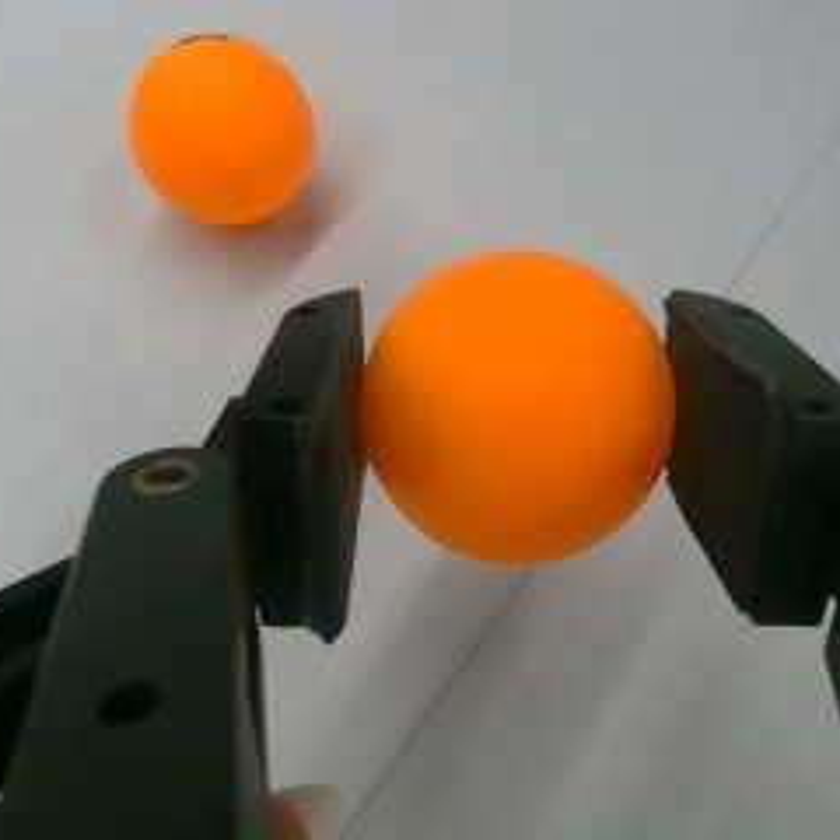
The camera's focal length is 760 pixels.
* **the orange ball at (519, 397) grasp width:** 1.6in
